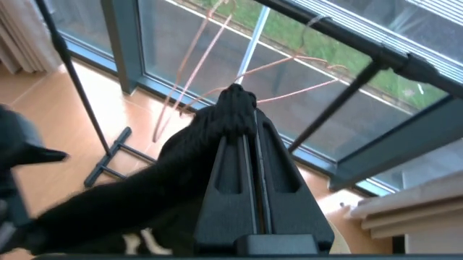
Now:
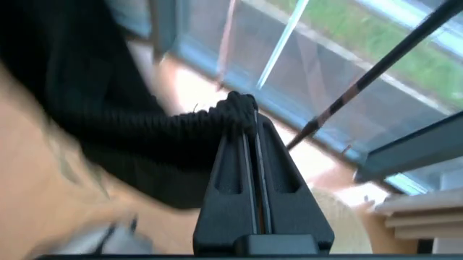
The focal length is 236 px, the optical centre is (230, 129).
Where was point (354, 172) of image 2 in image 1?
[327, 181]
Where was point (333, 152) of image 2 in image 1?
[306, 163]
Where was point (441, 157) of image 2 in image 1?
[399, 162]
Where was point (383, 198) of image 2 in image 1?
[357, 202]
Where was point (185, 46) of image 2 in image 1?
[154, 76]
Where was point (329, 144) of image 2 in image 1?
[301, 156]
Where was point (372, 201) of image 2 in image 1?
[348, 207]
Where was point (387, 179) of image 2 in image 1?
[357, 185]
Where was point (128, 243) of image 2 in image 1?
out of view
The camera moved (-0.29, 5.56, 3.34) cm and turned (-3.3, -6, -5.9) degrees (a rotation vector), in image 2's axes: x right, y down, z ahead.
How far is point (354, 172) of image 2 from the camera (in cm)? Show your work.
Match in image 1: (327, 181)
Lens distortion: small
Corrected for the turn = (327, 181) rotated by (3.3, 6, 5.9) degrees = (350, 180)
Shift in y = 180 − 172 = 8 px, too small to triangulate
Depth ≈ 135.5 cm
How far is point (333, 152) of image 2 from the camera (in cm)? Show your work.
Match in image 1: (306, 163)
Lens distortion: small
Corrected for the turn = (306, 163) rotated by (3.3, 6, 5.9) degrees = (330, 159)
Shift in y = 159 − 152 = 7 px, too small to triangulate
Depth ≈ 136.5 cm
